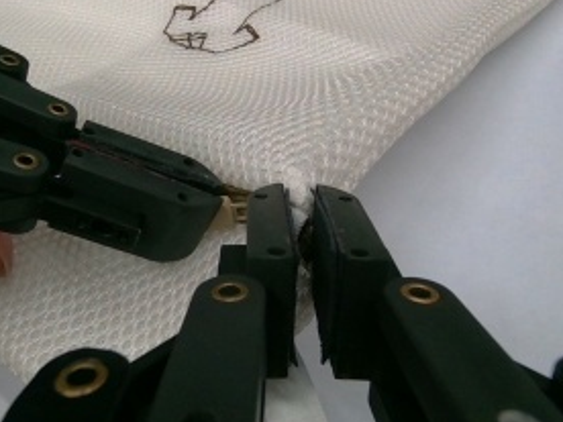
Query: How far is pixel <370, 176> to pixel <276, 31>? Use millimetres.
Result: approximately 108 millimetres
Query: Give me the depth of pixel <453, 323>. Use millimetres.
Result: approximately 62 millimetres
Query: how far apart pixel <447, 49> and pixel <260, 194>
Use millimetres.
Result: approximately 116 millimetres
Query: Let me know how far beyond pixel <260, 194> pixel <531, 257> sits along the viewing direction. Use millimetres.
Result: approximately 54 millimetres
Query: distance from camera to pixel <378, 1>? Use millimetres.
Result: approximately 244 millimetres
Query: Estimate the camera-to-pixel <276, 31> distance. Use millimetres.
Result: approximately 235 millimetres
